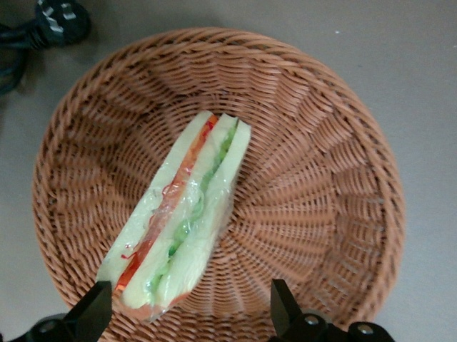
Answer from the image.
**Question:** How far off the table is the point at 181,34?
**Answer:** 0.054 metres

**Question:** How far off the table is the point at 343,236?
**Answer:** 0.021 metres

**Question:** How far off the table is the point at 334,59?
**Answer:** 0.000 metres

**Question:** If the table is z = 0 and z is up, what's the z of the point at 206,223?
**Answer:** 0.089 metres

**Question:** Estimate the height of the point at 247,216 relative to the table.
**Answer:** 0.017 metres

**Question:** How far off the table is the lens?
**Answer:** 0.252 metres

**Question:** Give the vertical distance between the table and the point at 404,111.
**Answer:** 0.000 metres

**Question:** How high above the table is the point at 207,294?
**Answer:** 0.016 metres

